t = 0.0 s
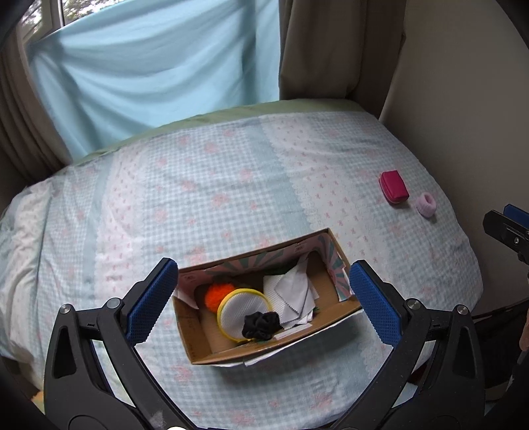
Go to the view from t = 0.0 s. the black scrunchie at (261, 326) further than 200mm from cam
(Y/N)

Y

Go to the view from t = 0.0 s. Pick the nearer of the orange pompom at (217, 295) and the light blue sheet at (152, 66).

the orange pompom

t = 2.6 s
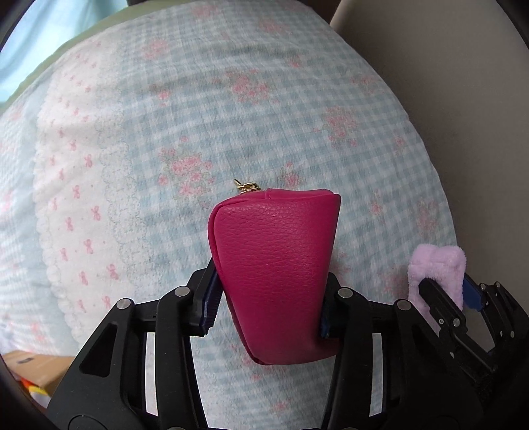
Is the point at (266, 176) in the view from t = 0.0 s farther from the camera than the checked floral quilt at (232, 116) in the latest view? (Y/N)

Y

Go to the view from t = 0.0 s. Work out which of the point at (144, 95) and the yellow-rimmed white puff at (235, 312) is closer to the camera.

the yellow-rimmed white puff at (235, 312)

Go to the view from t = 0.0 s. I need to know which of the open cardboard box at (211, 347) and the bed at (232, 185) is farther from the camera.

the bed

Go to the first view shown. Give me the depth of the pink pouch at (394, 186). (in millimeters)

about 512mm

